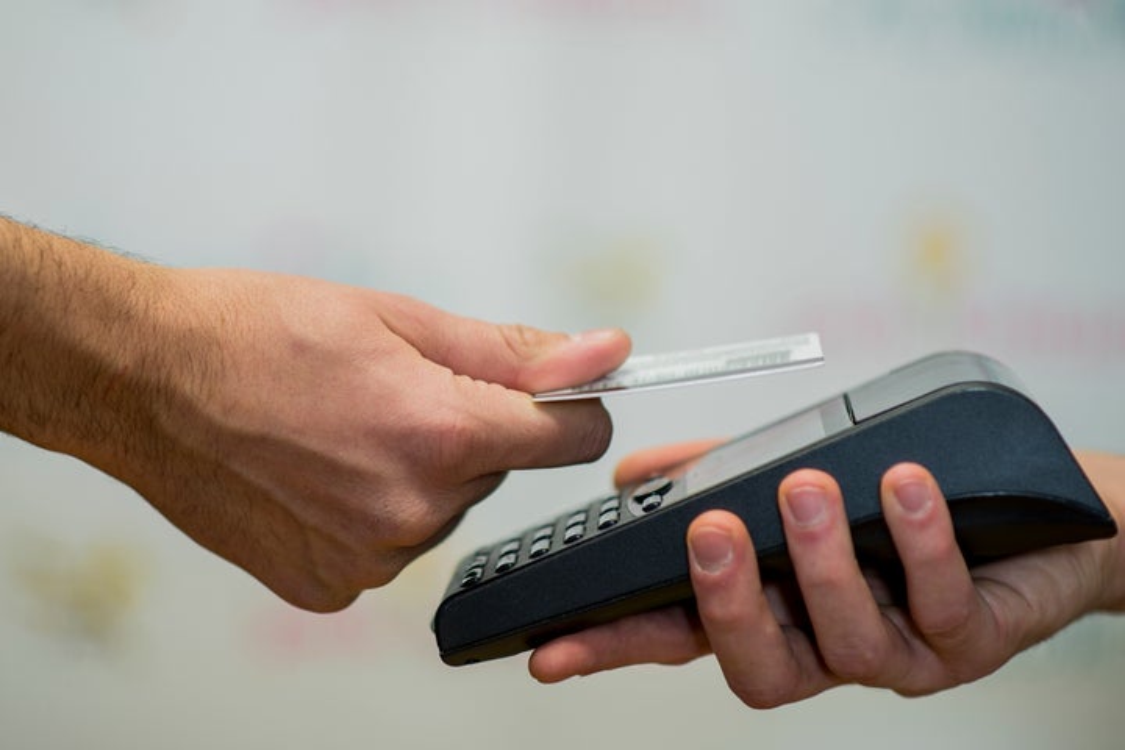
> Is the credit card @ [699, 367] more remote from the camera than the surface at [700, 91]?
no
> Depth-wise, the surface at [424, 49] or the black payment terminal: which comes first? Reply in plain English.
Of the surface at [424, 49] and the black payment terminal, the camera is closer to the black payment terminal.
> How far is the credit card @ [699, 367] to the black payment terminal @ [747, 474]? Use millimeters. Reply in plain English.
The 3D distance between the credit card @ [699, 367] and the black payment terminal @ [747, 474] comes to 39 mm.
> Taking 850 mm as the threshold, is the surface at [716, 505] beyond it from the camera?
no
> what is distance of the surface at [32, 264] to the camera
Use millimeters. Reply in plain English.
The surface at [32, 264] sits 447 mm from the camera.
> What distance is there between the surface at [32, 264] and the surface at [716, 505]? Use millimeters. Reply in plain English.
The actual distance between the surface at [32, 264] and the surface at [716, 505] is close to 181 mm.
